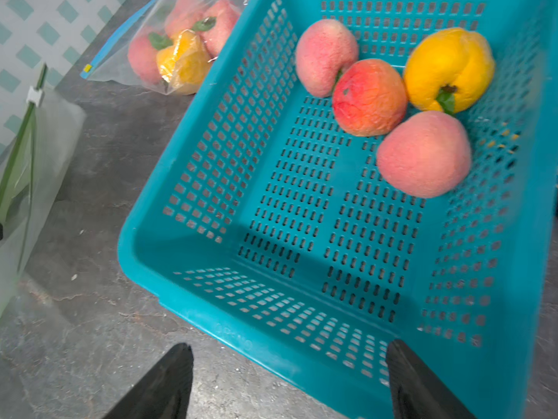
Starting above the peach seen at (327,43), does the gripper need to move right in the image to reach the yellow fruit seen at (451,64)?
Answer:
yes
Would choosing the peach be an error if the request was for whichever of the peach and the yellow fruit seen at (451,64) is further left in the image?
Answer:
no
